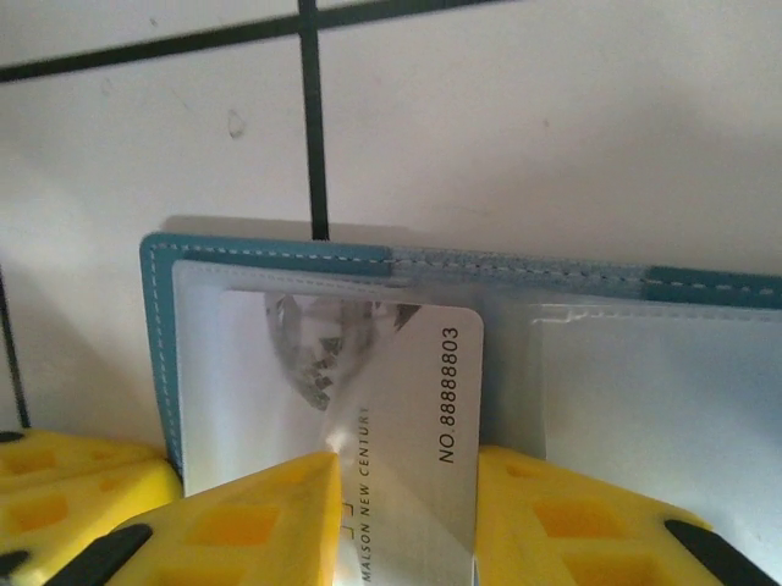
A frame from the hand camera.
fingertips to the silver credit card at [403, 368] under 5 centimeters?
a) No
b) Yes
b
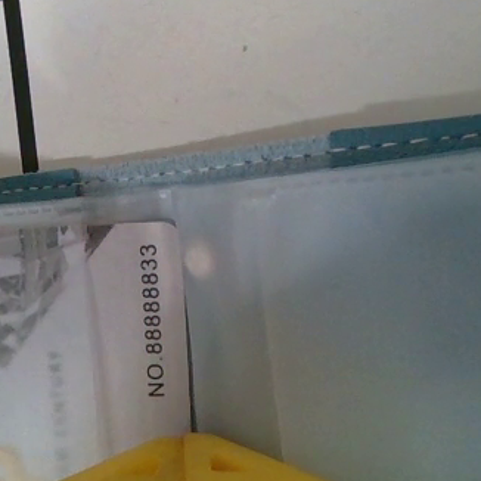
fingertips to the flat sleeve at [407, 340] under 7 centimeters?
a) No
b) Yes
b
